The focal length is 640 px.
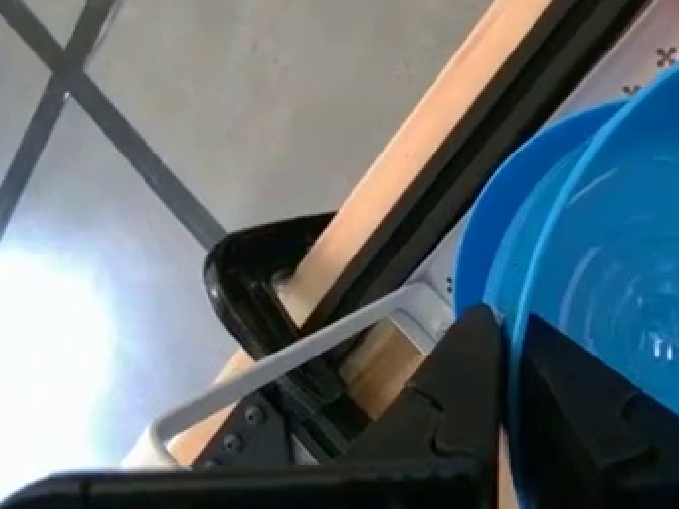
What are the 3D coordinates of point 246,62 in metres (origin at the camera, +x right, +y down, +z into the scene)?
(-0.182, -0.389, 1.329)

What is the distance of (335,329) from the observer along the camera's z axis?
0.205 m

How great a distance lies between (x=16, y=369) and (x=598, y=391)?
211.4 centimetres

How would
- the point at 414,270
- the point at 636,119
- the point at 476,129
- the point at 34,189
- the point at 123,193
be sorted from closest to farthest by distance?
the point at 636,119
the point at 476,129
the point at 414,270
the point at 123,193
the point at 34,189

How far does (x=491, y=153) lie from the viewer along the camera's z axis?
21.0 centimetres

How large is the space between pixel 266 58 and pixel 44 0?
67.7 cm

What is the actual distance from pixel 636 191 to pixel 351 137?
3.657 ft

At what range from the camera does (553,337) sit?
0.089m

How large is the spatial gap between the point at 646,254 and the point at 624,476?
0.274ft

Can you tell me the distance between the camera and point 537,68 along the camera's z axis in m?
0.197

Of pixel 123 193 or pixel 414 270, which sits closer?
pixel 414 270

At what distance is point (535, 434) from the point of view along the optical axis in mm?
84

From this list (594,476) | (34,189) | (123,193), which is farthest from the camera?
(34,189)

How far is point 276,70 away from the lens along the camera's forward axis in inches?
50.84

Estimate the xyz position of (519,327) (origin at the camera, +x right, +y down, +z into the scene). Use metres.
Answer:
(0.026, 0.011, 0.090)

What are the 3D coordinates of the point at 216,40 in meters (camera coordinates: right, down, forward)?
(-0.246, -0.442, 1.363)

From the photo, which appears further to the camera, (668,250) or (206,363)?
(206,363)

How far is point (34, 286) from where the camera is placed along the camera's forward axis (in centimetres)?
184.9

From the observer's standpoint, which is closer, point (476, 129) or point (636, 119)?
point (636, 119)

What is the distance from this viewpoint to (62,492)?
0.127 feet

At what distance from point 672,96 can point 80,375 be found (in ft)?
6.161

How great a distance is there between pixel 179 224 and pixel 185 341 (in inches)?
10.75

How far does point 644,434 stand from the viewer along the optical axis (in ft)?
0.201
